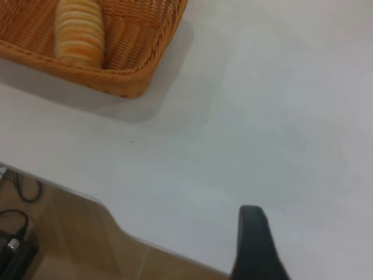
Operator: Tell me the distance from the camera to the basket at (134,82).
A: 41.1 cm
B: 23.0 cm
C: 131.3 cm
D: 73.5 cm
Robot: A
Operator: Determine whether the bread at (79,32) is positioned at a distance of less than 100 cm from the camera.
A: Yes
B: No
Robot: A
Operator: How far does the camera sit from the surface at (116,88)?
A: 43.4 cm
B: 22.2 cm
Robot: A
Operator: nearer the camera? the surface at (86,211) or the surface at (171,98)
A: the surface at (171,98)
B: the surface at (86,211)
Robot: A
